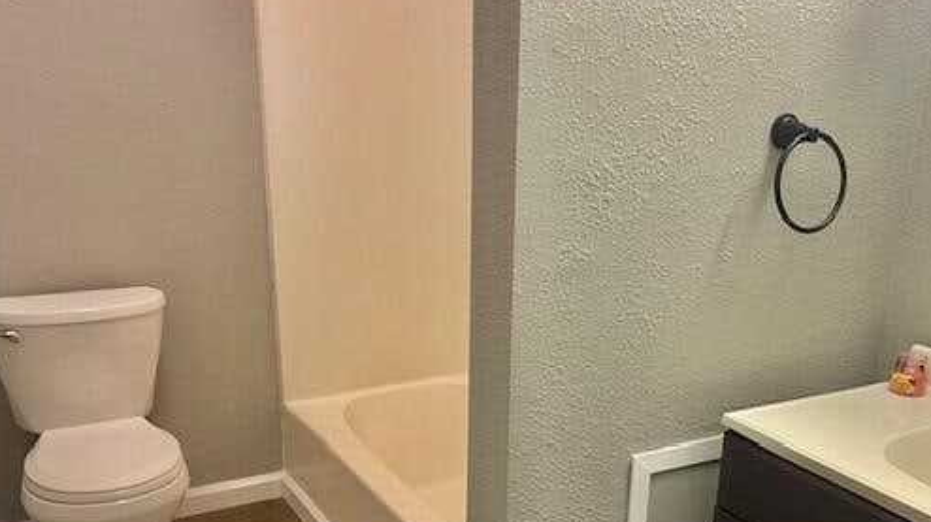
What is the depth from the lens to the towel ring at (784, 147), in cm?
143.8
